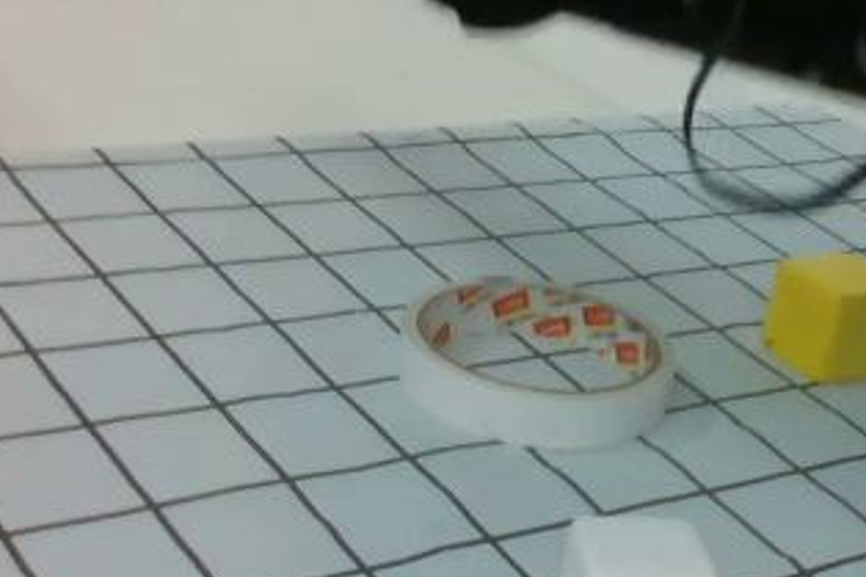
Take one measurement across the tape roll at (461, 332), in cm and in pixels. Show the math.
True size: about 9.0 cm
Edge pixels: (401, 365), (671, 365)
Size in pixels = 671 - 401 = 270 px
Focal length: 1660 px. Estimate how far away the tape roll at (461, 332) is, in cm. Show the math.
Depth = focal length * true size / size in pixels = 1660 * 9.0 / 270 = 55.3 cm
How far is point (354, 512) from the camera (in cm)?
47.7
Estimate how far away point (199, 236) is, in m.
0.630
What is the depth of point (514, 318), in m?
0.606
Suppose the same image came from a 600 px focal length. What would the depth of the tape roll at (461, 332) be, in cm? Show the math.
Depth = focal length * true size / size in pixels = 600 * 9.0 / 270 = 20.0 cm
